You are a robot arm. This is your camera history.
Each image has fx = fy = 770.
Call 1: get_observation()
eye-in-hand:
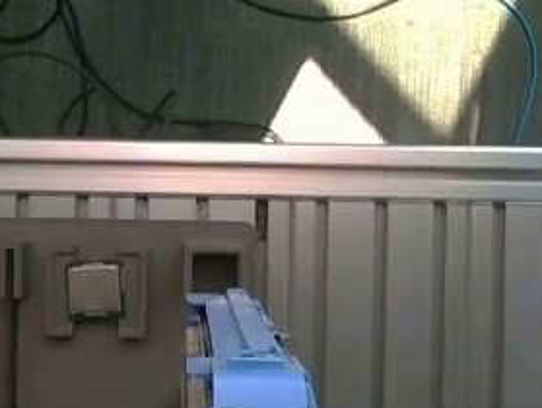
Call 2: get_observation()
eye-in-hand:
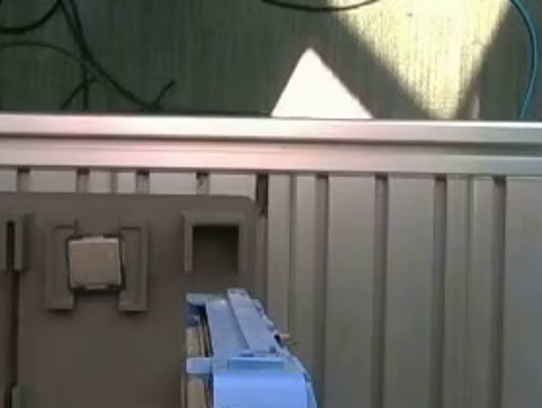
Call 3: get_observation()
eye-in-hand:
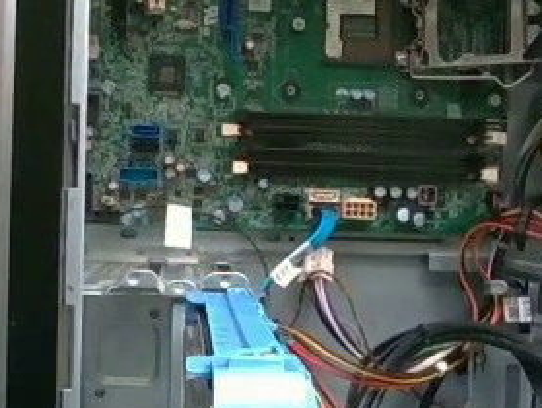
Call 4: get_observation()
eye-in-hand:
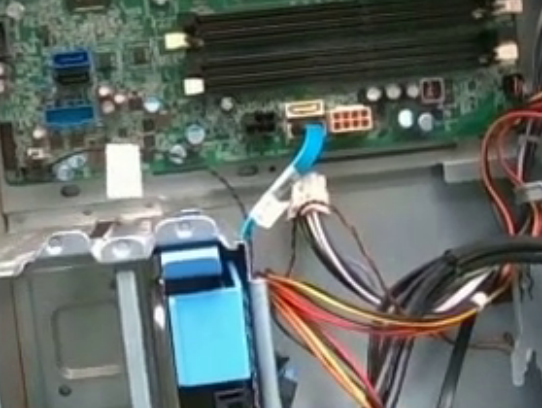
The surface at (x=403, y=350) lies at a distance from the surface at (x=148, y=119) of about 6 inches.
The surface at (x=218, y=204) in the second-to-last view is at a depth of 17 inches.
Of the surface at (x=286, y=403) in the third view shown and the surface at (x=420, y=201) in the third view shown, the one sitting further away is the surface at (x=420, y=201) in the third view shown.
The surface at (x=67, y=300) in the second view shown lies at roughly 19 inches from the camera.
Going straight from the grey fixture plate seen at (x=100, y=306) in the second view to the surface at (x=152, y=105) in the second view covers 34 inches.
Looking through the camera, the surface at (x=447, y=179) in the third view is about 18 inches away.
